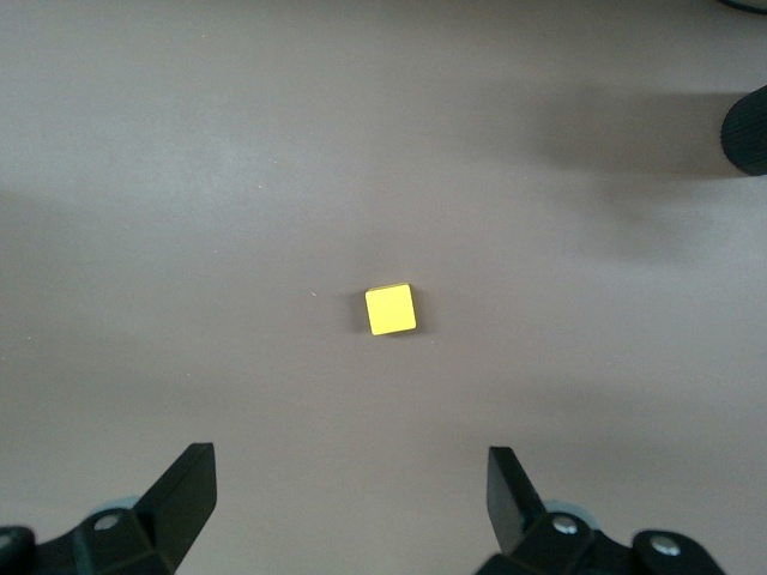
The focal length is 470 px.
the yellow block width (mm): 50
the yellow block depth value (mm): 515
